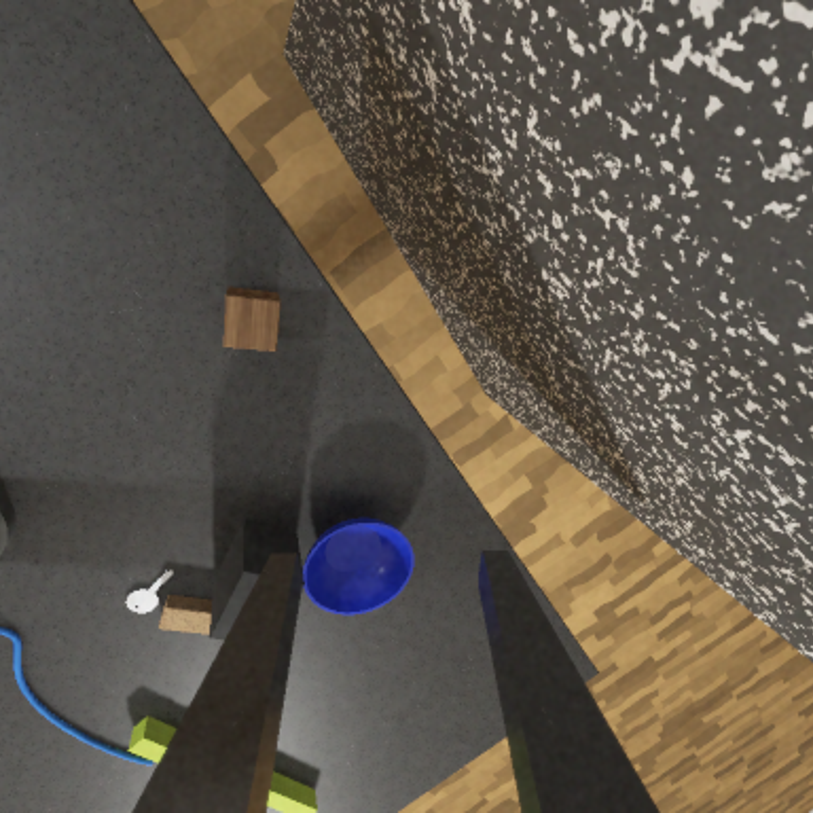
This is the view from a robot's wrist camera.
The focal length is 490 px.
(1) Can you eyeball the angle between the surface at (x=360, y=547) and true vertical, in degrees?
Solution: 90°
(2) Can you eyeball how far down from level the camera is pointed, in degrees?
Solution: 62°
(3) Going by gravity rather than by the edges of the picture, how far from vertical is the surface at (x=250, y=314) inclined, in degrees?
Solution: 90°
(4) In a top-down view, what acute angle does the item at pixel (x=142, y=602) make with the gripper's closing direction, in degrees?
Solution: 51°
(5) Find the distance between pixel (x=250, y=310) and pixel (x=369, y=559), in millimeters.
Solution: 286 mm
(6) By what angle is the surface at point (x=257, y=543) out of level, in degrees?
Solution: 90°
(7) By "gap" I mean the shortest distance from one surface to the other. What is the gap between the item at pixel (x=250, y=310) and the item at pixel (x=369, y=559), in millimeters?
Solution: 174 mm
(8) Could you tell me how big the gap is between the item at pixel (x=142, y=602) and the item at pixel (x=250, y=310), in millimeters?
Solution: 230 mm
